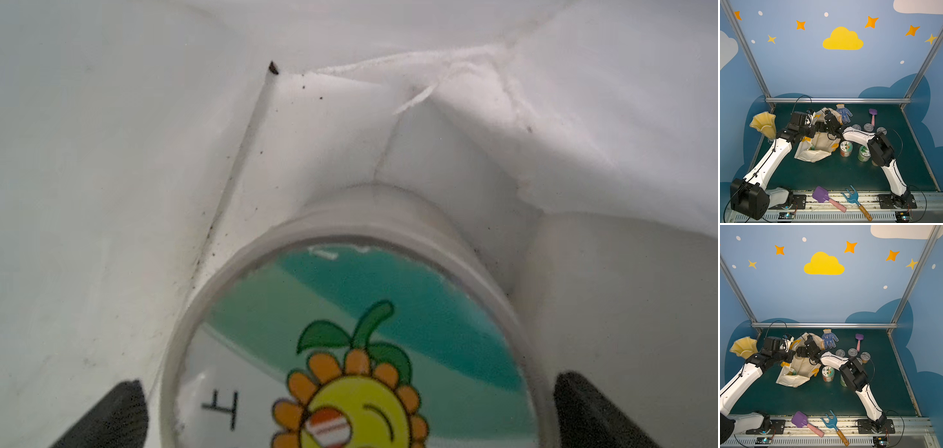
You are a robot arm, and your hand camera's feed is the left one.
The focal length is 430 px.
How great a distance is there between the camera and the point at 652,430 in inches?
5.11

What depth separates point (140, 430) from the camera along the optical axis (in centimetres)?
10.1

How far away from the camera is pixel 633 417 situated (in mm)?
132

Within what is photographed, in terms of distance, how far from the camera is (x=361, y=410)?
0.099 m

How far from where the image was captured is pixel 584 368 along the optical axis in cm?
13.8

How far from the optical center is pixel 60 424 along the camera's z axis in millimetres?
162

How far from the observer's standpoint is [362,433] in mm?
99

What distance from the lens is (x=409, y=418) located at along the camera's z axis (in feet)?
0.325
